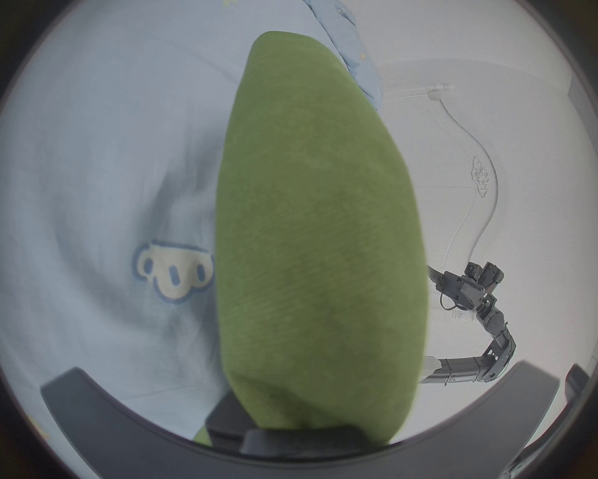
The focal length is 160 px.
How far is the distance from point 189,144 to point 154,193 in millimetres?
38

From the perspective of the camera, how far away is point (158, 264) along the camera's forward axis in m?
0.074

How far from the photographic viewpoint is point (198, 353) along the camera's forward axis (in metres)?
0.091

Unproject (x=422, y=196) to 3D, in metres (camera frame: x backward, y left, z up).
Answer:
(-0.696, -0.643, 0.223)

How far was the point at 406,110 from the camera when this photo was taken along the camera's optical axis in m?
0.739

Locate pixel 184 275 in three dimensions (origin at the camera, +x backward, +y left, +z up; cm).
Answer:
(-8.8, 7.2, -2.3)

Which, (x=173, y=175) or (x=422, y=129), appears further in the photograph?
(x=422, y=129)

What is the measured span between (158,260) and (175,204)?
34 millimetres

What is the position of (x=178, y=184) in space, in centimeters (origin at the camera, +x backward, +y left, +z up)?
(-8.1, 7.2, 3.3)

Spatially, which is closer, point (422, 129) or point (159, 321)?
point (159, 321)

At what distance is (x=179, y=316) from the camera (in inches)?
3.28

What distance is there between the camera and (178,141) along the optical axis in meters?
0.075

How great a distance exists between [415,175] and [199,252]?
1.001 metres

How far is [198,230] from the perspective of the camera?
0.094 meters

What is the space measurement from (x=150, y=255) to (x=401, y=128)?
1216 mm

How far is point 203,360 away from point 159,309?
0.054 metres

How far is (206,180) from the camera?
3.77 inches

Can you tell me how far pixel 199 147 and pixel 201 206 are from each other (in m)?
0.040

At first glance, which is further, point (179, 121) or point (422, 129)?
point (422, 129)

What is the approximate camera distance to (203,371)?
9.2cm

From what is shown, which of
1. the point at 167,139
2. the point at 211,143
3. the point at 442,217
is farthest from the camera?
the point at 442,217

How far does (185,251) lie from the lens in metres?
0.088

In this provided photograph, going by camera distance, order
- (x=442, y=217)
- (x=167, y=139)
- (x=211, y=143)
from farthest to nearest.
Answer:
(x=442, y=217) → (x=211, y=143) → (x=167, y=139)
